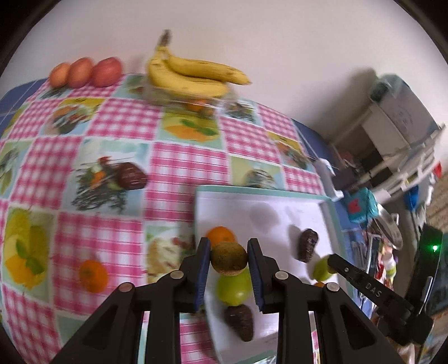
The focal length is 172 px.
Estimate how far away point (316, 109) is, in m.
0.468
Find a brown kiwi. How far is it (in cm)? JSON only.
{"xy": [229, 256], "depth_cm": 10.6}
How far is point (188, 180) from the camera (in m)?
0.235
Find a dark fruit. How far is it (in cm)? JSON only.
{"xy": [131, 176], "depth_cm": 17.8}
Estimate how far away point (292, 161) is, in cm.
35.3
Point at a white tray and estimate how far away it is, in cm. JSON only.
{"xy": [268, 202], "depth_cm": 27.7}
